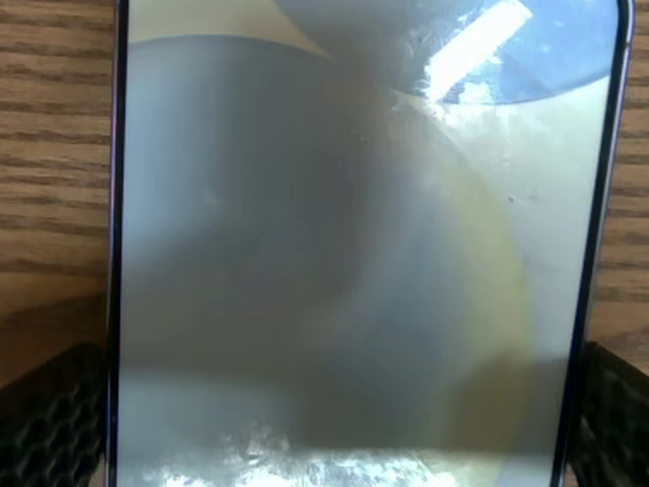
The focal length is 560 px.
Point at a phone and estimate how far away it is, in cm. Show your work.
Position in the image: (368, 78)
Endpoints: (111, 203), (602, 222)
Apparent size = √((602 - 111)² + (222 - 203)²) = 491 px
Actual size ≈ 7.6 cm
Distance from the camera = focal length · actual size / apparent size = 560 · 7.6 / 491 = 8.7 cm
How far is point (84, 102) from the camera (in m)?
0.091
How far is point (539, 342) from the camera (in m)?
0.089
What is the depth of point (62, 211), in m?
0.093
